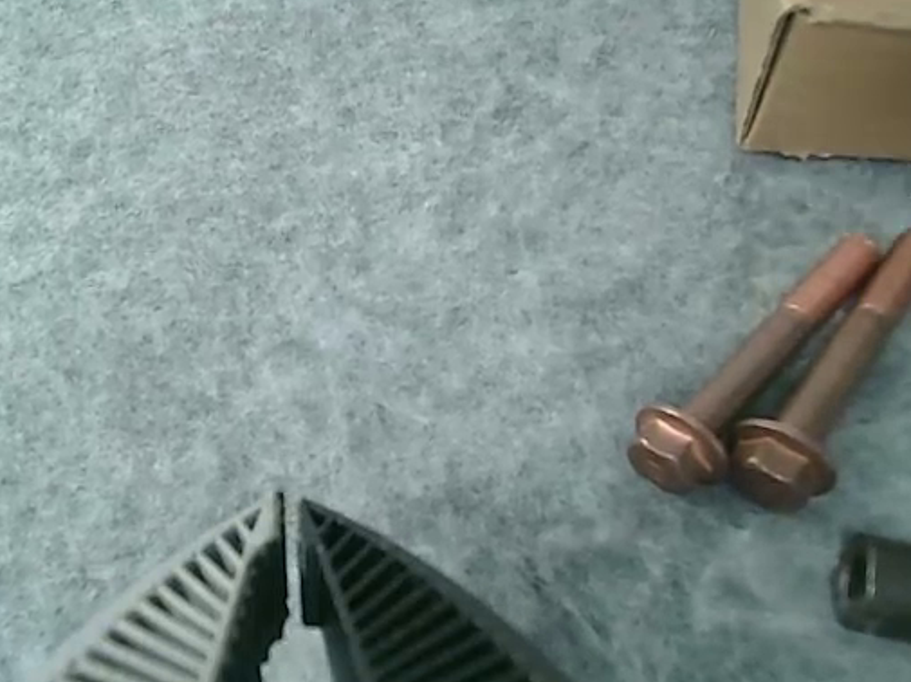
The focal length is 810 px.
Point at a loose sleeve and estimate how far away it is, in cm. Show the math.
Pixel: (893, 590)
Endpoints: (885, 638), (905, 541)
Size in pixels = √((905 - 885)² + (638 - 541)²) = 99 px
Real size ≈ 1.7 cm
Depth = focal length · real size / size in pixels = 810 · 1.7 / 99 = 13.9 cm
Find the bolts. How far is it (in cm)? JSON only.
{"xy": [747, 365], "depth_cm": 16.5}
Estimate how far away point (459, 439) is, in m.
0.18
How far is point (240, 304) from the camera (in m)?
0.20
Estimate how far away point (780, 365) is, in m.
0.17
